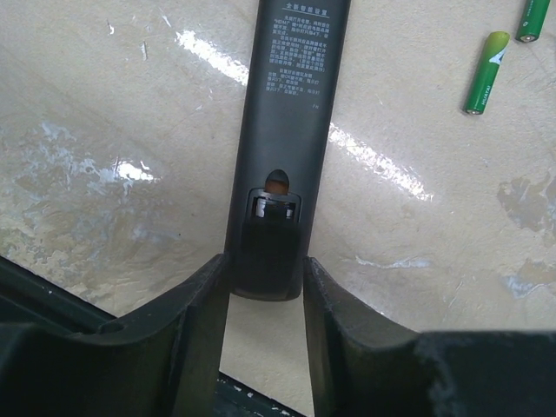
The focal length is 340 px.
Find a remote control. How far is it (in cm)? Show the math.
Pixel: (291, 104)
Endpoints: (239, 140), (324, 153)
Apparent size = sqrt((324 - 239)^2 + (153 - 140)^2) = 86 px
True size ≈ 4.5 cm
Distance = focal length * true size / apparent size = 340 * 4.5 / 86 = 17.8 cm
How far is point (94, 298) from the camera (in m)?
0.198
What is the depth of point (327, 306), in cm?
9.1
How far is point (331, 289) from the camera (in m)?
0.105
